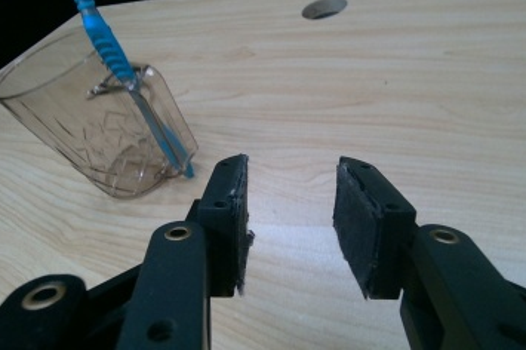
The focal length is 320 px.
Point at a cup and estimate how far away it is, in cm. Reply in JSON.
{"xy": [58, 88], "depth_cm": 16.8}
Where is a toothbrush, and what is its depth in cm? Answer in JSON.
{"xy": [105, 45], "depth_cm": 16.8}
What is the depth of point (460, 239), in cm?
6.8
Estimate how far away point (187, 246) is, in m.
0.066
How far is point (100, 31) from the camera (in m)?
0.163
